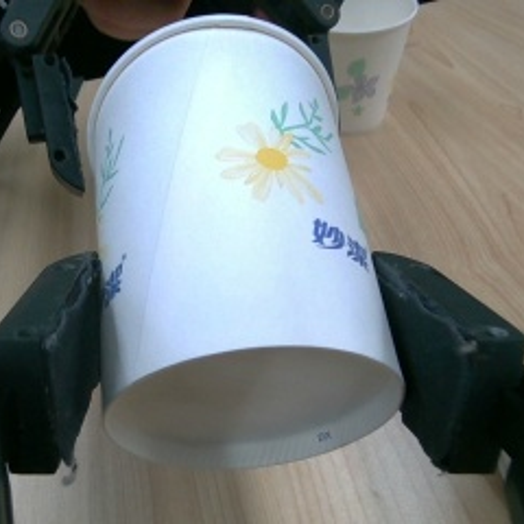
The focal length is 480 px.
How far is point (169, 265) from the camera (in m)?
0.075
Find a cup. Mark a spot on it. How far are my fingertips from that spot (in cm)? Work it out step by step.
Where the fingertips would meet: at (233, 289), depth ≈ 11.2 cm
Cup: at (236, 219), depth ≈ 7.6 cm
Ahead = object depth - fingertip depth = 7.6 - 11.2 = -3.6 cm
Right of the fingertips ≈ -0.2 cm
Down from the fingertips ≈ -1.3 cm
Total distance = sqrt(ahead^2 + right^2 + down^2) = sqrt((-3.6)^2 + (-0.2)^2 + (-1.3)^2) = 3.8 cm
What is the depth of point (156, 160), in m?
0.086
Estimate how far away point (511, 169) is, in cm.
30.1
